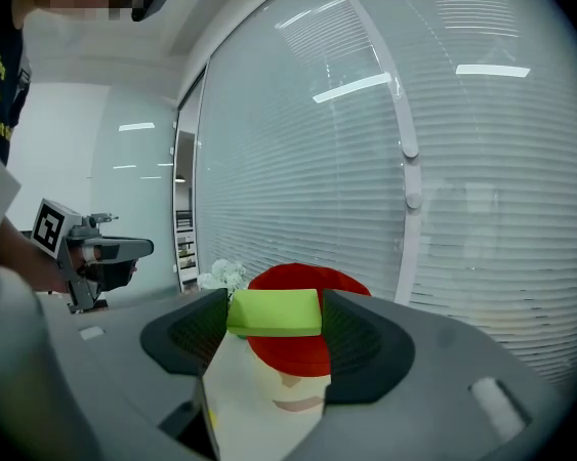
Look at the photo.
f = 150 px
> Compute the depth of the green block at <274, 312> in camera coordinates.
roughly 9 centimetres
> How much depth separates the spot at <387, 90> from the spot at <188, 278>?
roughly 162 centimetres
> Could you check if the spot at <180, 207> is closer to the camera than 400 centimetres? Answer yes or no.
yes
> The spot at <152, 125> — depth?
roughly 109 centimetres
> What is the Euclidean distance between the spot at <276, 247> and the green block at <274, 312>?
roughly 41 centimetres
